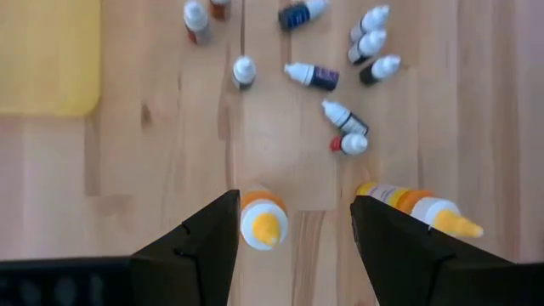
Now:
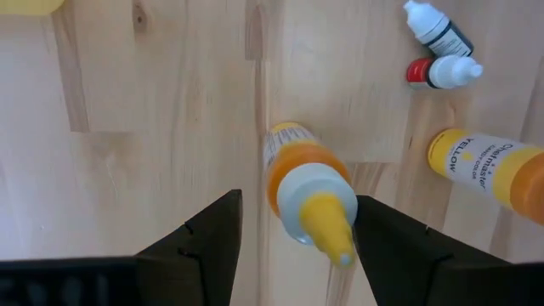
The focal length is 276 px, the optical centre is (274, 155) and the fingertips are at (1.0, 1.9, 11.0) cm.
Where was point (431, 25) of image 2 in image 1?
[339, 115]
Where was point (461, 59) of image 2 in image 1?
[355, 136]
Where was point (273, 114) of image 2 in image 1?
[239, 177]
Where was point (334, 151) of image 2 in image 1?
[284, 201]
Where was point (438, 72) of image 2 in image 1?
[345, 145]
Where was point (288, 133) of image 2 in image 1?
[249, 187]
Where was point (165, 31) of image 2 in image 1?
[162, 124]
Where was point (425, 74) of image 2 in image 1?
[339, 146]
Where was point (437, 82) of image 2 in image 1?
[347, 151]
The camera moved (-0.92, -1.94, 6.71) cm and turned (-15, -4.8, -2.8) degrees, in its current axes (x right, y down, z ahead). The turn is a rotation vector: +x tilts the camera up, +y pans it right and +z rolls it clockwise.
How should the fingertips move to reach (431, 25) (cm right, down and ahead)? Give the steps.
Same point in image 1: (339, 115)
Lens distortion: small
Without the rotation = (339, 115) rotated by (15, 4.8, 2.8) degrees = (374, 39)
Shift in x = 374 - 431 = -57 px
Pixels from centre = 374 - 274 = 100 px
Depth = (focal length · move right - pixels from centre · move ahead) / shift = (276 · (-0.92) - 100 · 6.71) / (-57) = (-253.92 - 671) / (-57) = -924.92 / (-57) = 16.2 cm
Right of the camera ≈ 9.3 cm
Down from the camera ≈ -7.8 cm
Offset = (right, down, depth) - fingertips = (9.3, -7.8, 16.2) - (1.0, 1.9, 11.0) = (8.3, -9.7, 5.2) cm
Between the fingers? no
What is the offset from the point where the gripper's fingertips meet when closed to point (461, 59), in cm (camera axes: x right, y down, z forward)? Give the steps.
Same point in image 1: (355, 136)
Lens distortion: small
Without the rotation = (355, 136) rotated by (15, 4.8, 2.8) degrees = (389, 64)
Shift in x = 389 - 461 = -72 px
Pixels from centre = 389 - 274 = 115 px
Depth = (focal length · move right - pixels from centre · move ahead) / shift = (276 · (-0.92) - 115 · 6.71) / (-72) = (-253.92 - 771.65) / (-72) = -1025.57 / (-72) = 14.2 cm
Right of the camera = (x - centre x) · depth / focal length = (461 - 274) · 14.2 / 276 = 9.6 cm
Down from the camera = (y - centre y) · depth / focal length = (59 - 155) · 14.2 / 276 = -4.9 cm
Offset = (right, down, depth) - fingertips = (9.6, -4.9, 14.2) - (1.0, 1.9, 11.0) = (8.6, -6.8, 3.2) cm
Between the fingers? no
